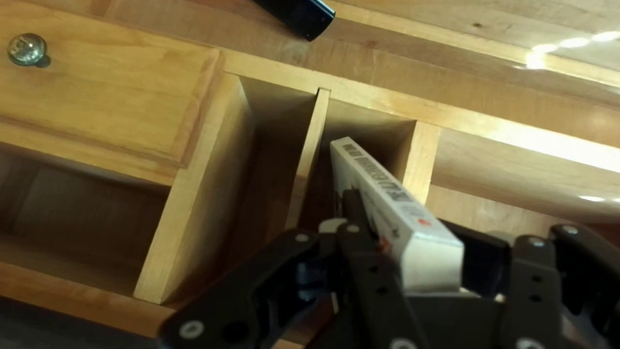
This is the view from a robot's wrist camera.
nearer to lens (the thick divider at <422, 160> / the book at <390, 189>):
the book
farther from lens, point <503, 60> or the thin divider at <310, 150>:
point <503, 60>
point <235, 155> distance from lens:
297 millimetres
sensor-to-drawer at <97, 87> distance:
224 millimetres
